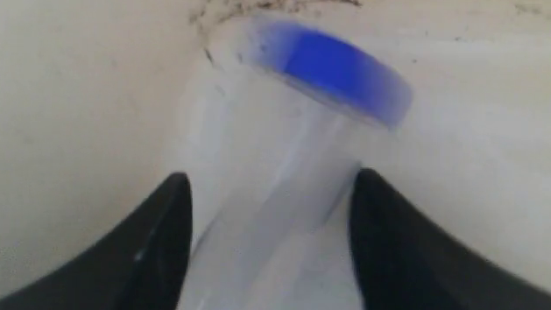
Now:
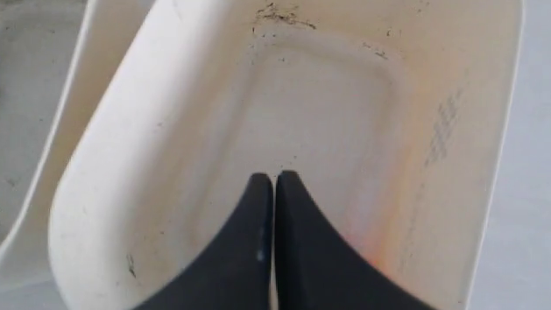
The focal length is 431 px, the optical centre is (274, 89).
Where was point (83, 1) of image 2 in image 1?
out of view
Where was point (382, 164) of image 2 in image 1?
out of view
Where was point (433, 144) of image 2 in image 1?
out of view
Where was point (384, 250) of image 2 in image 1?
out of view
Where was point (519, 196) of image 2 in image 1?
out of view
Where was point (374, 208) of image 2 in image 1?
out of view
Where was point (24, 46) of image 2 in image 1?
out of view
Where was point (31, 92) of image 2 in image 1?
out of view
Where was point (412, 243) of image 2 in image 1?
out of view
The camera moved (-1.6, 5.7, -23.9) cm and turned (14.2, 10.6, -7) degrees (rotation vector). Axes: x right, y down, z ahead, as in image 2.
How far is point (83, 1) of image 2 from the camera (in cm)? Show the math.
Match in image 1: out of view, so can't triangulate
Estimated depth ≈ 38.4 cm
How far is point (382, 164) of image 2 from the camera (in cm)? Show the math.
Match in image 1: out of view, so can't triangulate
Estimated depth ≈ 33.1 cm
